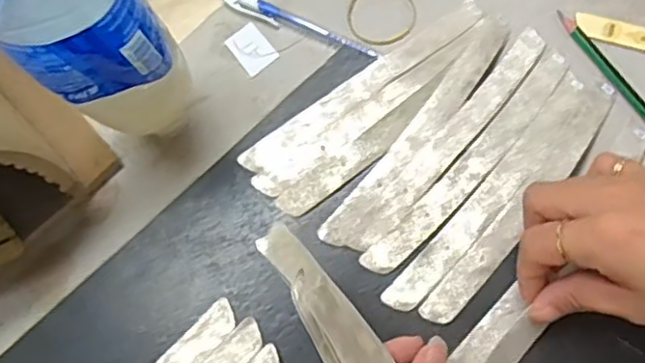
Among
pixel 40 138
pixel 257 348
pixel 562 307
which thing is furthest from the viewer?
pixel 40 138

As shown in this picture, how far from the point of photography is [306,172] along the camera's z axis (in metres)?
0.40

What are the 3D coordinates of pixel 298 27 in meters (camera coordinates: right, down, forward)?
(-0.016, -0.106, 0.452)

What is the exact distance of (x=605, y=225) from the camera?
29.4 cm

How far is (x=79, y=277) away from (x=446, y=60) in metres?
0.27

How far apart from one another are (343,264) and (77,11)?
19.1cm

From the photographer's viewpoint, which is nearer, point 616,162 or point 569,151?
point 616,162

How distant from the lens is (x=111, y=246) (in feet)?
1.40

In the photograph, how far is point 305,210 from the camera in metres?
0.40

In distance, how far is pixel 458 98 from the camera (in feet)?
1.32

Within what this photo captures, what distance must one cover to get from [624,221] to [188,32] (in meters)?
0.31

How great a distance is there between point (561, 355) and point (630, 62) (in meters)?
0.20

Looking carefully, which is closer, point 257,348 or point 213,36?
point 257,348

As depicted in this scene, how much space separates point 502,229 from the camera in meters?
0.38

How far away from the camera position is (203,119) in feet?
1.45

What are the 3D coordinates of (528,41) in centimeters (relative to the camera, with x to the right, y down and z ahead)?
(13.7, -9.3, 43.0)

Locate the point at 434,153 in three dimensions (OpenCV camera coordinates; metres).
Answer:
(0.067, -0.017, 0.392)

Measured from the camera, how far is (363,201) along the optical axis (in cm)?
38.8

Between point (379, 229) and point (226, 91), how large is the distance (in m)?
0.14

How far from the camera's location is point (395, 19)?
1.458 ft

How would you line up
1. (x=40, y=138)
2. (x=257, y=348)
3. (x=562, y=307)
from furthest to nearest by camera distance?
(x=40, y=138)
(x=257, y=348)
(x=562, y=307)

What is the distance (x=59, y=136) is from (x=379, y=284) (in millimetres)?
221

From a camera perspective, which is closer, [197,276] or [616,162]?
[616,162]
